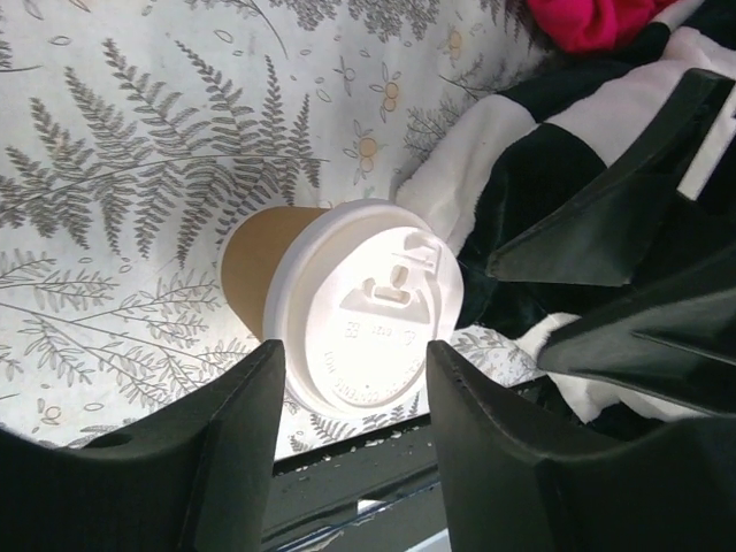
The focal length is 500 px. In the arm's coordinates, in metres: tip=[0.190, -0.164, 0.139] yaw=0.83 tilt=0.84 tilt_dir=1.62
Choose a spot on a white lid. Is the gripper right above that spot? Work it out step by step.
White lid: at (367, 284)
Where the gripper would land: (304, 314)
Gap right in the image ≈ 0.025 m
Gap up in the image ≈ 0.007 m
Image right, in the arm's axes = (cos(yaw), sin(yaw)) = (cos(0.83), sin(0.83)) = (0.675, 0.738)
Image up, in the arm's axes = (-sin(yaw), cos(yaw)) = (-0.738, 0.675)
Move = gap right · image right + gap up · image up = 0.025 · (0.675, 0.738) + 0.007 · (-0.738, 0.675) = (0.012, 0.023) m
Target = tip + move = (0.190, -0.164) + (0.012, 0.023) = (0.202, -0.141) m
Length of the move = √(0.012² + 0.023²) = 0.026 m
Lined up (within 0.02 m)? 0.026 ≥ 0.02, so no
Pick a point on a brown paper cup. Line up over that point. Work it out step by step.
Brown paper cup: at (259, 242)
Where the gripper would land: (304, 314)
Gap right in the image ≈ 0.017 m (measured parallel to the ground, though from here the point appears left of the landing spot)
Gap up in the image ≈ 0.011 m
Image right, in the arm's axes = (cos(yaw), sin(yaw)) = (cos(0.83), sin(0.83)) = (0.675, 0.738)
Image up, in the arm's axes = (-sin(yaw), cos(yaw)) = (-0.738, 0.675)
Move = gap right · image right + gap up · image up = 0.017 · (0.675, 0.738) + 0.011 · (-0.738, 0.675) = (0.003, 0.020) m
Target = tip + move = (0.190, -0.164) + (0.003, 0.020) = (0.193, -0.144) m
Length of the move = √(0.003² + 0.020²) = 0.02022 m
Lined up already (within 0.02 m)? 0.02022 ≥ 0.02, so no
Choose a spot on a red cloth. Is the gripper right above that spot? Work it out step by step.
Red cloth: at (590, 25)
Where the gripper would land: (304, 314)
Gap right in the image ≈ 0.270 m
Gap up in the image ≈ 0.128 m
Image right, in the arm's axes = (cos(yaw), sin(yaw)) = (cos(0.83), sin(0.83)) = (0.675, 0.738)
Image up, in the arm's axes = (-sin(yaw), cos(yaw)) = (-0.738, 0.675)
Move = gap right · image right + gap up · image up = 0.270 · (0.675, 0.738) + 0.128 · (-0.738, 0.675) = (0.088, 0.286) m
Target = tip + move = (0.190, -0.164) + (0.088, 0.286) = (0.278, 0.122) m
Length of the move = √(0.088² + 0.286²) = 0.299 m
Lined up (within 0.02 m)? 0.299 ≥ 0.02, so no
